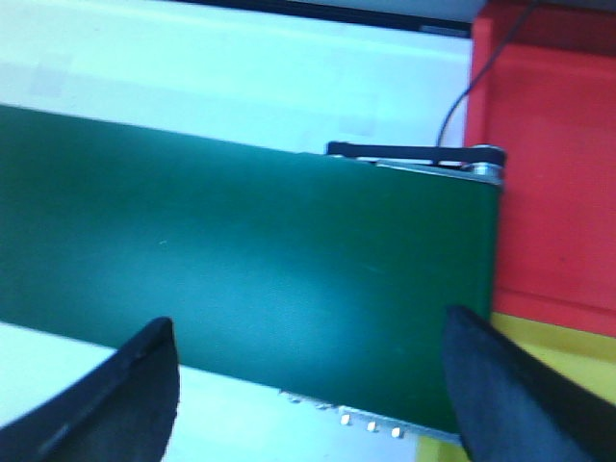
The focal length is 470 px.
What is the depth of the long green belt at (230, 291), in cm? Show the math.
Actual size ≈ 14.2 cm
Opposite edges: (216, 372), (255, 147)
Size in pixels = sqrt((255 - 216)^2 + (372 - 147)^2) = 228 px
Depth = focal length * actual size / size in pixels = 470 * 14.2 / 228 = 29.3 cm
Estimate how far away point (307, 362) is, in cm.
26.9
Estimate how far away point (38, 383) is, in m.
0.344
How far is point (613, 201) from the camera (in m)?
0.356
